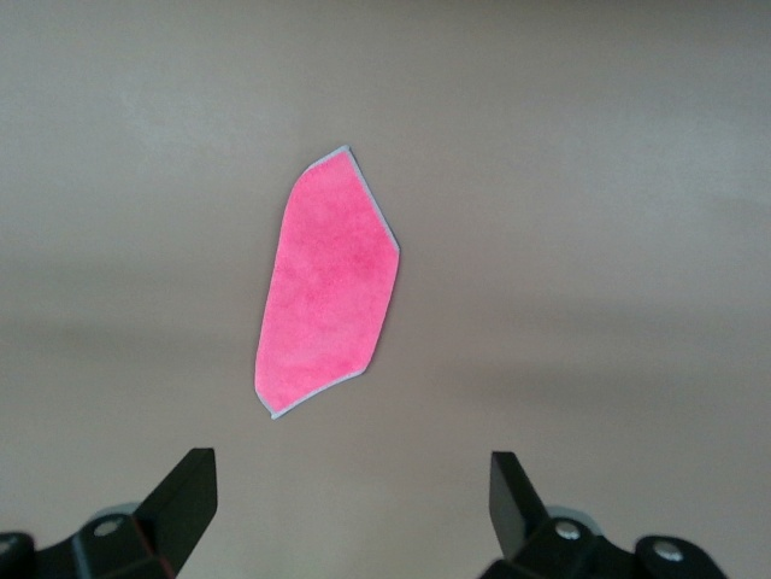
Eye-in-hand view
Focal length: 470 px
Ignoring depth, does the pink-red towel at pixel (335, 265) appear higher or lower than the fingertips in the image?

higher

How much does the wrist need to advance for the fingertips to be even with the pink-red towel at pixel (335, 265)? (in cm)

38.4

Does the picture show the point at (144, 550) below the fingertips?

yes

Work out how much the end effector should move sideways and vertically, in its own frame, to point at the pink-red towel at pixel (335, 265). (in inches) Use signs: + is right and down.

-1.8, -1.8

